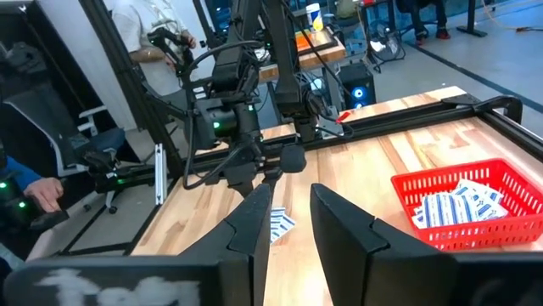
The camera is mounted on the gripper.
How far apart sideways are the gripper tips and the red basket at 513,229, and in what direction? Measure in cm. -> 27.0cm right
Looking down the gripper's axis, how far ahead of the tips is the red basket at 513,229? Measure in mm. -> 167mm
